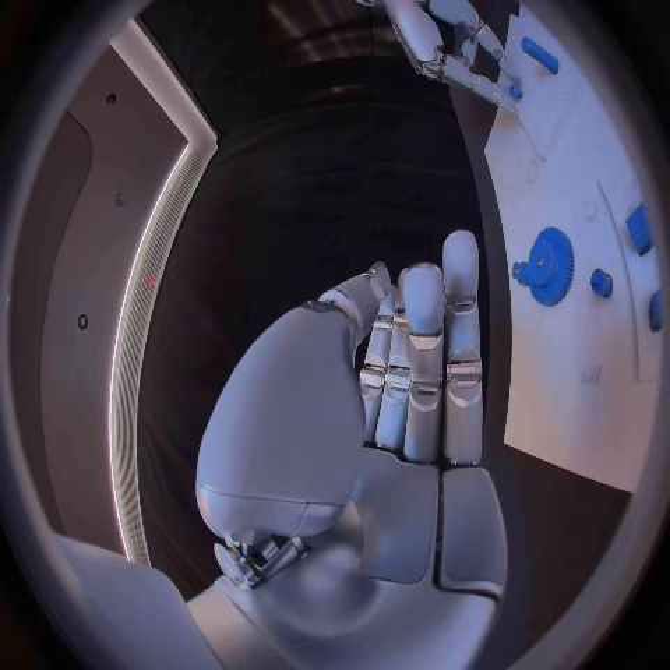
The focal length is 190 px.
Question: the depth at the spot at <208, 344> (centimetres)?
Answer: Seen from the camera, the spot at <208, 344> lies at a depth of 70.9cm.

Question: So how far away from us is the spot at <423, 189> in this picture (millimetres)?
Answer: The camera sees the spot at <423, 189> at a depth of 552mm.

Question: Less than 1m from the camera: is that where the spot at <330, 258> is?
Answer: yes

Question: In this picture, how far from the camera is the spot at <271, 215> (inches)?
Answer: Measured from the camera, the spot at <271, 215> is 28.0in away.

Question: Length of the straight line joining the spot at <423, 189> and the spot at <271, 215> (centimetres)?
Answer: Taking depth into account, the spot at <423, 189> and the spot at <271, 215> are 59.7cm apart.

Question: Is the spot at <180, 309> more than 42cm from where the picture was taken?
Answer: yes

